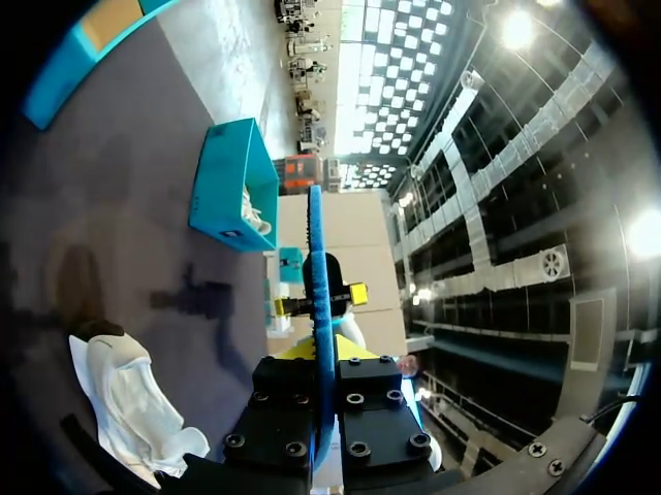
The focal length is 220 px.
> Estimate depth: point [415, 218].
788 cm
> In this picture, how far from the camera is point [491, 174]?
408 cm
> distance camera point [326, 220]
271 cm
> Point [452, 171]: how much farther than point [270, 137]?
147 cm
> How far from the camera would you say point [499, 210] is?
420 cm
